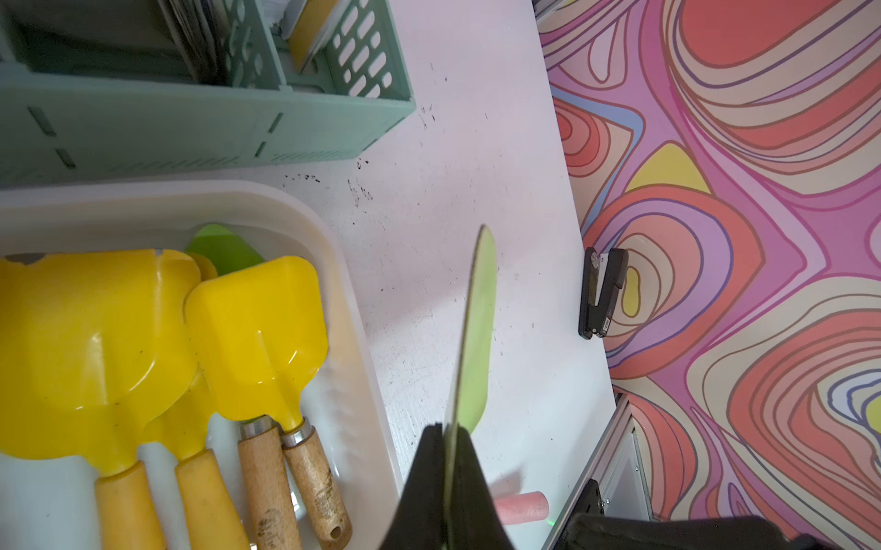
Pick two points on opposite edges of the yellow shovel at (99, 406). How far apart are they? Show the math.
Actual size ≈ 11.6 cm
Endpoints: (99, 252), (99, 519)
Size in pixels = 519 − 252 = 267 px
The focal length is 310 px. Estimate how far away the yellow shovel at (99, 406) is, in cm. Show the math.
Distance = focal length × actual size / size in pixels = 310 × 11.6 / 267 = 13.5 cm
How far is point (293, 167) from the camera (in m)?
0.233
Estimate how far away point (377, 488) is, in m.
0.206
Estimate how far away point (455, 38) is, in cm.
37.7
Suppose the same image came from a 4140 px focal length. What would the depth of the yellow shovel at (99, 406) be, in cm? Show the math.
Distance = focal length × actual size / size in pixels = 4140 × 11.6 / 267 = 179.9 cm
